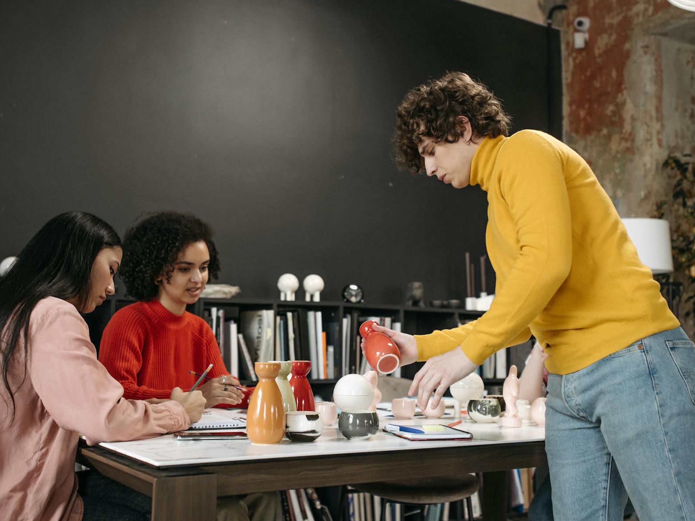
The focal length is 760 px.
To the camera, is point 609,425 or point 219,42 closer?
point 609,425

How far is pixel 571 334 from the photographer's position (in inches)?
62.4

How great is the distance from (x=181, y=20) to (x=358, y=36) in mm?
1143

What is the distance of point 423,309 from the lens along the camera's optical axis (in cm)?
423

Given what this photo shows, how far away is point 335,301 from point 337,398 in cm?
221

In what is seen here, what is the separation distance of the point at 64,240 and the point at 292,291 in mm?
2119

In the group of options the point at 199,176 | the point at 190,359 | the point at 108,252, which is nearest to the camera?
the point at 108,252

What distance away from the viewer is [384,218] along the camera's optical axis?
461cm

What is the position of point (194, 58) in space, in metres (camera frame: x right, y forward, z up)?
(-0.82, 4.02, 1.07)

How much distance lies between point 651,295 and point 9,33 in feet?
10.3

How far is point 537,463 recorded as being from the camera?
1.86 meters

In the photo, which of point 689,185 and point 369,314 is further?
point 689,185

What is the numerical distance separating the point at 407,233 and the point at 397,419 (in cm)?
251

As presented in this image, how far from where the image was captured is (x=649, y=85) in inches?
202

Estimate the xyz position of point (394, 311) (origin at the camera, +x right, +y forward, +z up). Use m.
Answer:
(0.26, 4.26, -0.29)

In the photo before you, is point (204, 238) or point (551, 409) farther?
point (204, 238)

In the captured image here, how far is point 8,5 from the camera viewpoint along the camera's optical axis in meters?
3.49

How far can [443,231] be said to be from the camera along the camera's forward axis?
191 inches

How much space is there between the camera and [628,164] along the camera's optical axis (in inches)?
202

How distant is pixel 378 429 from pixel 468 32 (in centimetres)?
379

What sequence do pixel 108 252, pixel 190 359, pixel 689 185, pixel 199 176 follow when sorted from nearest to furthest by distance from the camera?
pixel 108 252
pixel 190 359
pixel 199 176
pixel 689 185

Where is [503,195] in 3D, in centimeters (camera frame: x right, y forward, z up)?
(33, 163, 14)

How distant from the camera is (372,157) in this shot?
15.1ft
